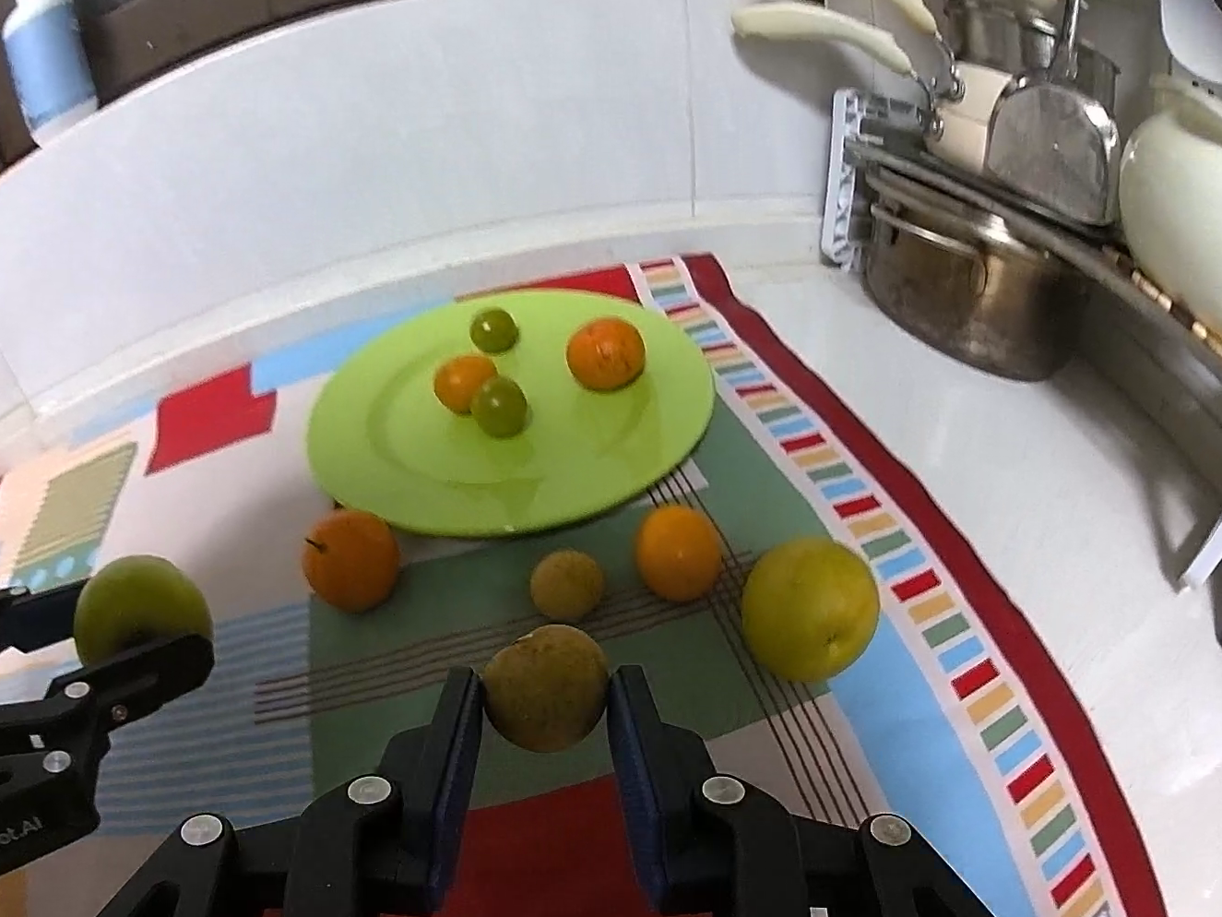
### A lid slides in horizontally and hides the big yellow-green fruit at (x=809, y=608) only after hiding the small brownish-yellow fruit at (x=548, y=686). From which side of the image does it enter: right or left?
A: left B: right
A: left

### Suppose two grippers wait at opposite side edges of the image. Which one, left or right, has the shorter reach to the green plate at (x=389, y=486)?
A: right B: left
B: left

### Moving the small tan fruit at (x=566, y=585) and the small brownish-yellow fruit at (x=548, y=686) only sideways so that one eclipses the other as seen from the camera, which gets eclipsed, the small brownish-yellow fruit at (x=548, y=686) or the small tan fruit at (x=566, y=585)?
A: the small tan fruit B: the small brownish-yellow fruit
A: the small tan fruit

